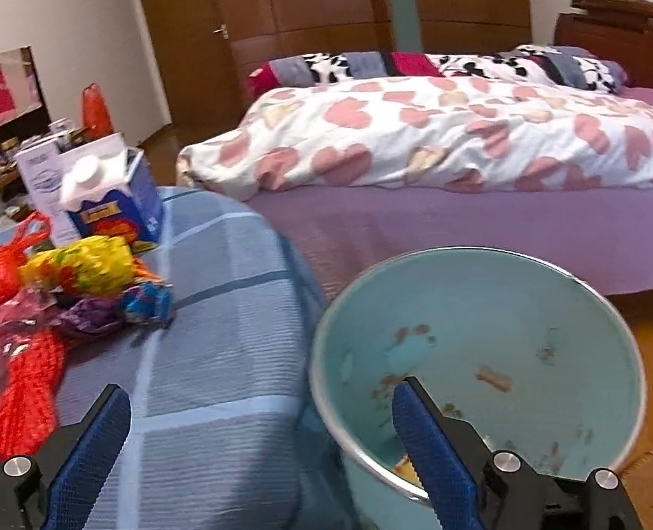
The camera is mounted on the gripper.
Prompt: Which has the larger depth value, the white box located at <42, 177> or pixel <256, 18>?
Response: Pixel <256, 18> is further away.

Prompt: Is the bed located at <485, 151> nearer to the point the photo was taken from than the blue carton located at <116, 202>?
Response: Nope

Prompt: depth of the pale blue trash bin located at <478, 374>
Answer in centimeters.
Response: 35.6 centimeters or so.

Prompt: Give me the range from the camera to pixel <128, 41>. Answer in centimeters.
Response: Around 290.6 centimeters.

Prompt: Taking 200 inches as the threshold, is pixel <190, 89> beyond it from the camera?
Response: Nope

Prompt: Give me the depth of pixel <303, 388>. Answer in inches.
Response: That's 8.1 inches.

